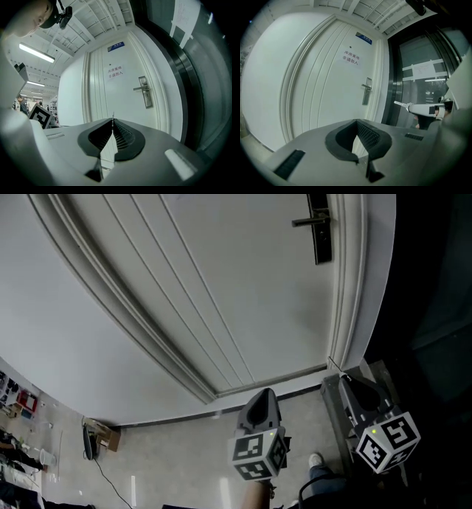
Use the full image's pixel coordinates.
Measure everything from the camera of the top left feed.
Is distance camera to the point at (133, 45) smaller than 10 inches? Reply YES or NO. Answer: NO
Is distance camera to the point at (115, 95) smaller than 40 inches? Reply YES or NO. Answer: YES
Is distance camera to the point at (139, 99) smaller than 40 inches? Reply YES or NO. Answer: YES
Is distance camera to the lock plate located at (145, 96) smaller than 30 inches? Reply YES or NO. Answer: YES
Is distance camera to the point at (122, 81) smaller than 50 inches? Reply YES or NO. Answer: YES
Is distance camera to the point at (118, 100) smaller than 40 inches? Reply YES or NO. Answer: YES
